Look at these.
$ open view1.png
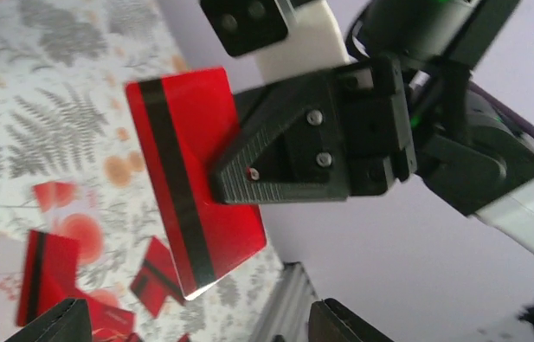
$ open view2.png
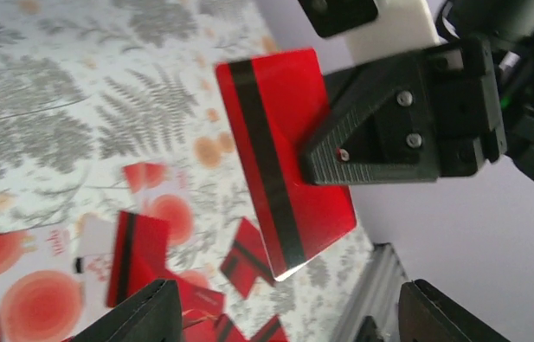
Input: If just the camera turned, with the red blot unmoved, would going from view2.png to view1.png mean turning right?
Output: yes
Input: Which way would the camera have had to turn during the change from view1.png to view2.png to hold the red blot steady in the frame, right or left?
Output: right
